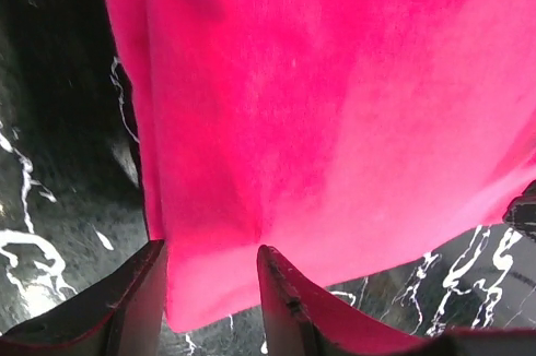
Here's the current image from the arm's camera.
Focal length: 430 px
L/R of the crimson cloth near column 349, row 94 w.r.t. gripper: Right.
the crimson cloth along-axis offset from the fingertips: 1.5 inches.
